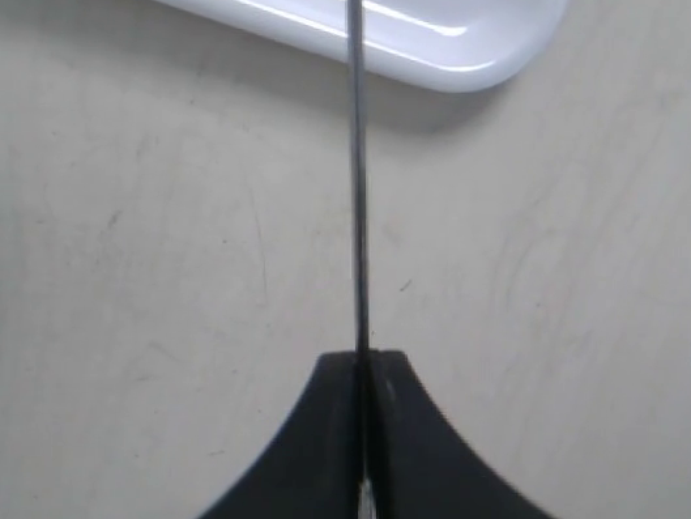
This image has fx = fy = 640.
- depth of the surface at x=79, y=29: 15.5 centimetres
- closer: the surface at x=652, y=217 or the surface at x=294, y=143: the surface at x=294, y=143
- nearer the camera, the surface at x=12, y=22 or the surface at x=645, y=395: the surface at x=12, y=22
